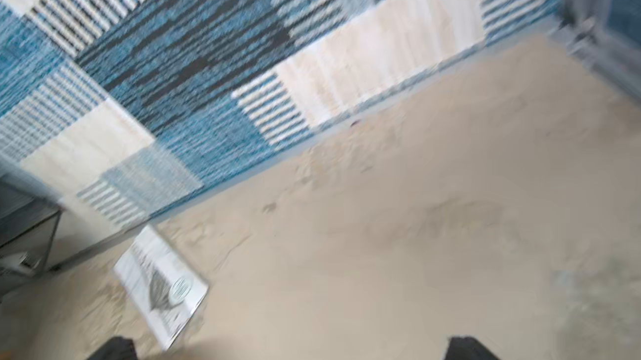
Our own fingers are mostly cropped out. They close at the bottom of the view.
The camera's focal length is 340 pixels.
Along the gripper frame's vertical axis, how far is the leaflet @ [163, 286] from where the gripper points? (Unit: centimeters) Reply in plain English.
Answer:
The TCP, moving up or down in the gripper's own frame to center on the leaflet @ [163, 286], needs to go 25.5 centimeters down.
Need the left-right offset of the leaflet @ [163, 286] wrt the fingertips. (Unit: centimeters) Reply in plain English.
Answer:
To be in line with the leaflet @ [163, 286], the fingertips should slide 17.9 centimeters left.
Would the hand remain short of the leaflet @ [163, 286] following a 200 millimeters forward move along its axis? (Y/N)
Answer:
Y
